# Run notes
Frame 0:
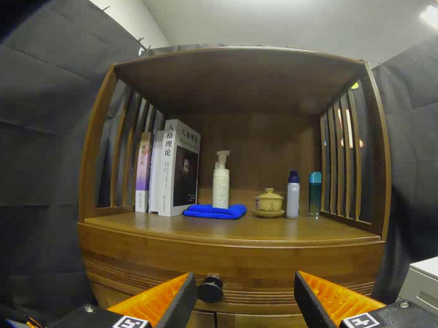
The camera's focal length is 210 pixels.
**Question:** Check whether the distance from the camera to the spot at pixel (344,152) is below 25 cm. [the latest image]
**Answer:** No

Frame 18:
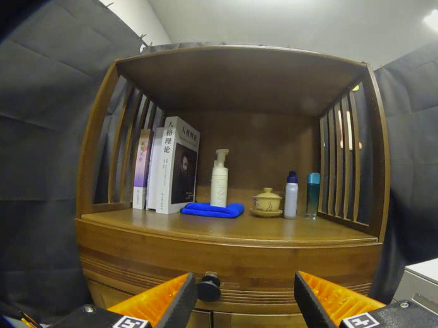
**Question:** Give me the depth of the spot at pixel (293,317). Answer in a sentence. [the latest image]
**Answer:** The image puts the spot at pixel (293,317) at a depth of 21.2 cm.

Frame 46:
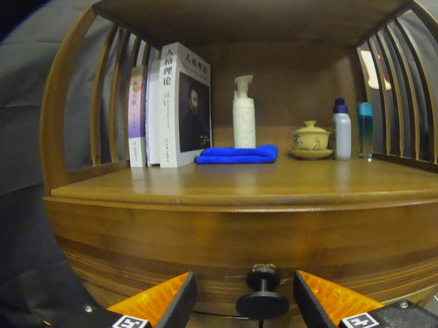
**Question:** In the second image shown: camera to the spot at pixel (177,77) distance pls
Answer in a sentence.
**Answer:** The camera's distance to the spot at pixel (177,77) comes out to 45.8 cm.

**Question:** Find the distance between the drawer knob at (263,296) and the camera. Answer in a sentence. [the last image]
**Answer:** As far as I can tell, the drawer knob at (263,296) is 9.8 cm from the camera.

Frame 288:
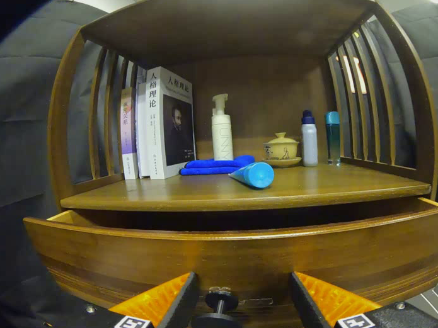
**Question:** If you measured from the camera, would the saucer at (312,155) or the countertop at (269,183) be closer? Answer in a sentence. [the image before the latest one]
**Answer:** Comparing the saucer at (312,155) with the countertop at (269,183), the nearer to the camera is the countertop.

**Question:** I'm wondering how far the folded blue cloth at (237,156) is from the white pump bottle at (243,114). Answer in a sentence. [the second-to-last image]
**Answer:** The vector from the white pump bottle at (243,114) to the folded blue cloth at (237,156) has a length of 10.1 cm.

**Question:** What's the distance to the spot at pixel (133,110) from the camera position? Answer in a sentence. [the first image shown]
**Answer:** Relative to the camera, the spot at pixel (133,110) sits at a depth of 49.9 cm.

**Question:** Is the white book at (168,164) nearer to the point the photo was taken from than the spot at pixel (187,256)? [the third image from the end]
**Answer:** No

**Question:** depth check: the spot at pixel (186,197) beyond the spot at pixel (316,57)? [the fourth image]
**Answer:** No

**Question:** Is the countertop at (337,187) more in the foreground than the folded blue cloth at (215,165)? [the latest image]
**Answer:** Yes

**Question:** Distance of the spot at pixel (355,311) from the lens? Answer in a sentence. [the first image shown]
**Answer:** Looking through the camera, the spot at pixel (355,311) is about 5.8 cm away.

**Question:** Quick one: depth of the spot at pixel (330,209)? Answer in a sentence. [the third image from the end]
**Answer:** Along the camera's viewing axis, the spot at pixel (330,209) is 48.7 cm out.

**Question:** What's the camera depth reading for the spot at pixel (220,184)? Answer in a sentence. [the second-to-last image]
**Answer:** The depth of the spot at pixel (220,184) is 18.5 cm.

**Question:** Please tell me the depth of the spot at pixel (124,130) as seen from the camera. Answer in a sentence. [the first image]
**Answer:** The spot at pixel (124,130) is at a depth of 49.2 cm.

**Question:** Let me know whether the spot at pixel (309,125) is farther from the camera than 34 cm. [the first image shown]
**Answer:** Yes

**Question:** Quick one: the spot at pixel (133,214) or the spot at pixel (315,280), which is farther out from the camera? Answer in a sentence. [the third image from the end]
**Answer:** Between the spot at pixel (315,280) and the spot at pixel (133,214), the one lying at greater depth is the spot at pixel (133,214).

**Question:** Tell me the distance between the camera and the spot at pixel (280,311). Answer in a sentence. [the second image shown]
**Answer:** From where the picture was taken, the spot at pixel (280,311) is about 21.9 cm away.

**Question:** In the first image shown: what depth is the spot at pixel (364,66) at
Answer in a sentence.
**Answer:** The distance between the lens and the spot at pixel (364,66) is 29.6 cm.

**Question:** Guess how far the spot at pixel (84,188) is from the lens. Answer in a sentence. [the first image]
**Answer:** The spot at pixel (84,188) appears at a camera distance of 32.7 cm.

